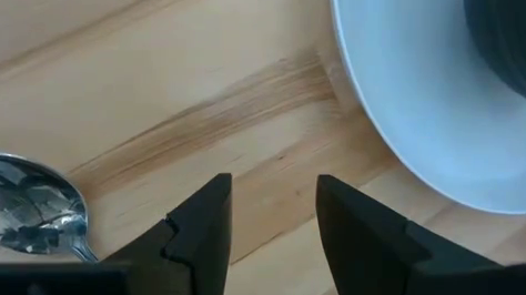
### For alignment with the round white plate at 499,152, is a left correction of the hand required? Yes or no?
no

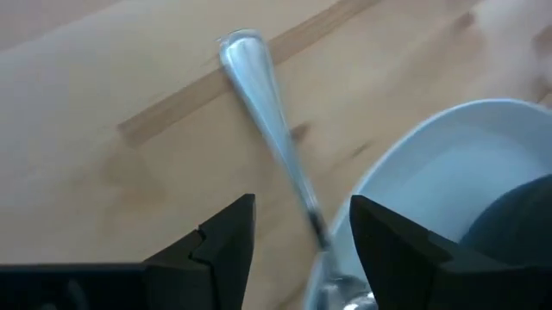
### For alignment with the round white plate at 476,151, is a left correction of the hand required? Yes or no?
no

